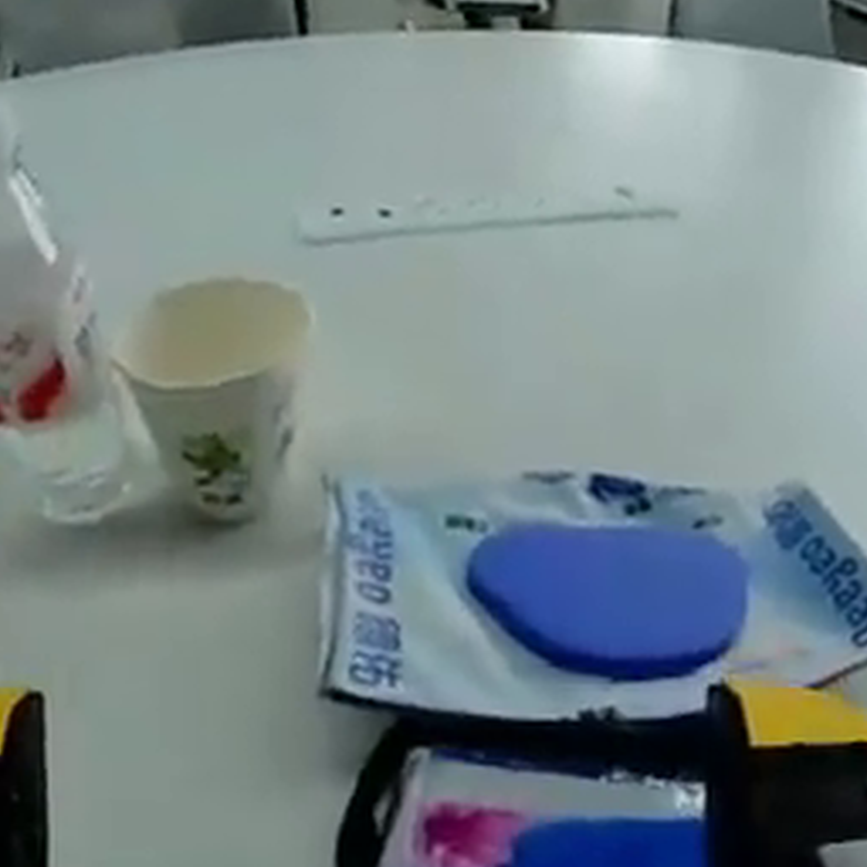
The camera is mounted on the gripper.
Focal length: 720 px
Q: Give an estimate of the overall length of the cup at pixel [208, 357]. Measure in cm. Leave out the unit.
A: 8.8
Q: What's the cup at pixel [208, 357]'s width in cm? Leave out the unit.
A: 6.1
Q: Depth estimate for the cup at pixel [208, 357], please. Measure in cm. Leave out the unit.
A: 28.2
